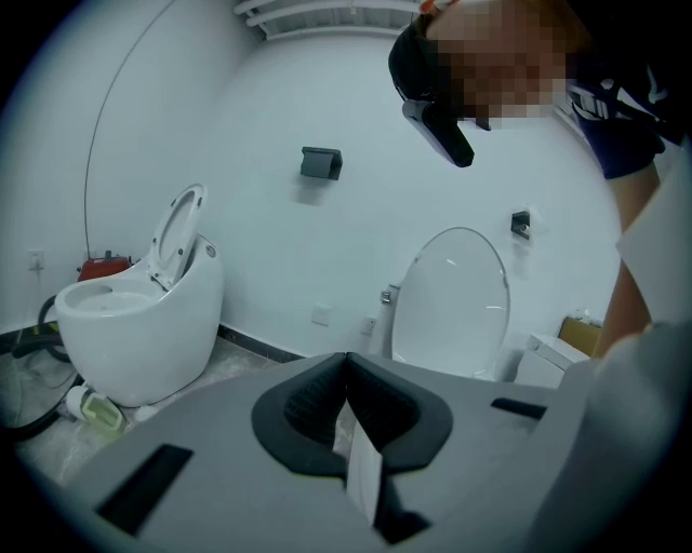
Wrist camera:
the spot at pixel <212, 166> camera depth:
82.6 centimetres
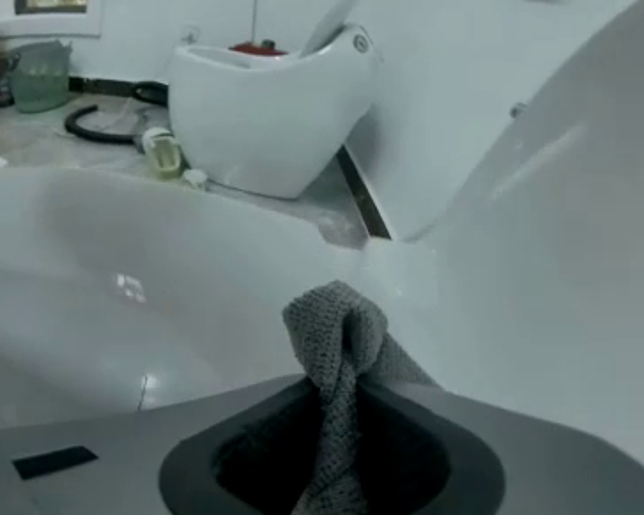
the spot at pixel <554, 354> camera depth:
11.0 centimetres
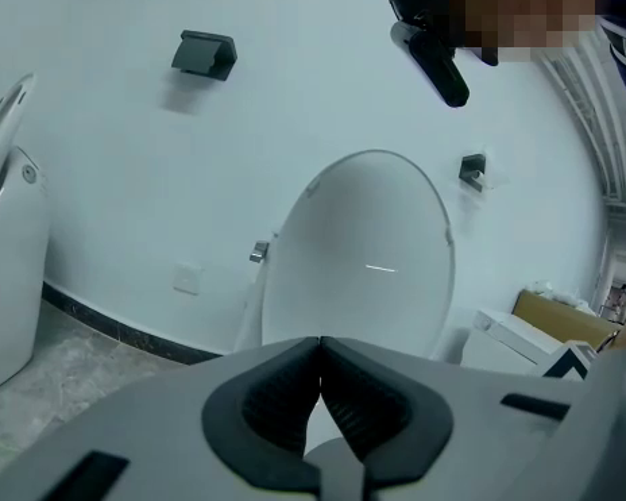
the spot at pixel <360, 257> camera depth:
36.4 centimetres
